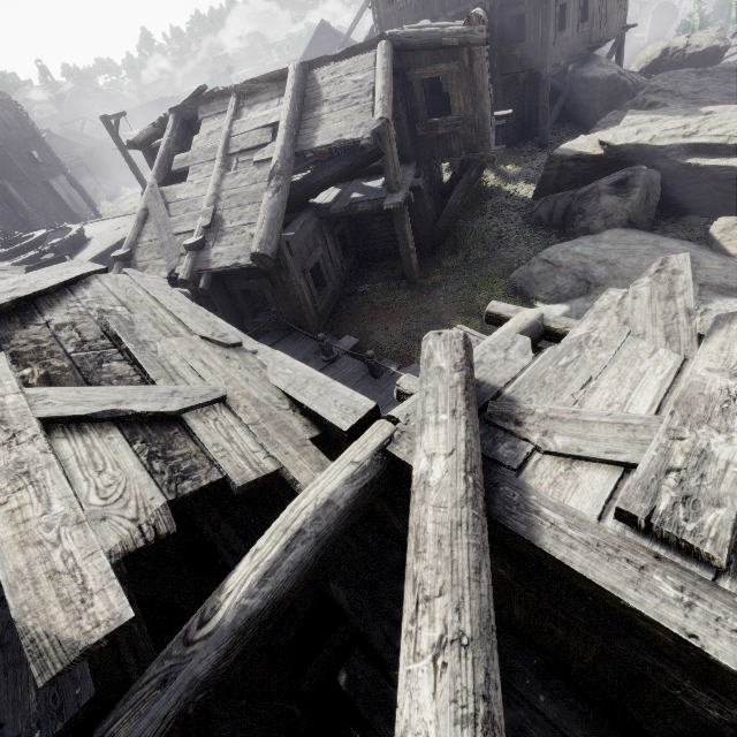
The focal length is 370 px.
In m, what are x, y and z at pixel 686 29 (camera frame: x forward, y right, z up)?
(34.97, 30.22, 32.18)

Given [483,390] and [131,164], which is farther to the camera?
[131,164]

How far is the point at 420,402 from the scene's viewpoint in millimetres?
2594

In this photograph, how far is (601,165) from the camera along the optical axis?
11469mm

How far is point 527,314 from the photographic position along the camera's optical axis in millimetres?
4148

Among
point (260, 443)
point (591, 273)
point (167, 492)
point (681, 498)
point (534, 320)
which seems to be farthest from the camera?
point (591, 273)

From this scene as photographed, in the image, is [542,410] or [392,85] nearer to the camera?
[542,410]

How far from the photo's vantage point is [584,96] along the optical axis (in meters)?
17.2

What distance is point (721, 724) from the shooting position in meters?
1.87

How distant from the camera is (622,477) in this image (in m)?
2.28

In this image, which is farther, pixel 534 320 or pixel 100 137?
pixel 100 137

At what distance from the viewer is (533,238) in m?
11.6

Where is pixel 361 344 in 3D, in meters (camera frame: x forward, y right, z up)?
(9.81, -0.20, 0.63)

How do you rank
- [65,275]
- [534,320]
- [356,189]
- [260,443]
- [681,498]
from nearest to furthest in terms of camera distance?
1. [681,498]
2. [260,443]
3. [534,320]
4. [65,275]
5. [356,189]

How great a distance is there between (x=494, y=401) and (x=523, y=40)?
75.5 feet

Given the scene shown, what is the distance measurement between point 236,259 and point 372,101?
5.02m

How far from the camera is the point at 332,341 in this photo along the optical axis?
32.2ft

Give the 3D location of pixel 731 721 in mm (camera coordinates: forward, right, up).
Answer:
(1798, 1773, -1722)

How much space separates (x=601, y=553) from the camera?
1978mm

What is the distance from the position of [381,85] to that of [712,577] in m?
10.5

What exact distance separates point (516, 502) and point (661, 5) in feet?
238

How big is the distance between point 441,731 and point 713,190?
13711 mm

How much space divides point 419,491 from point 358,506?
0.69m
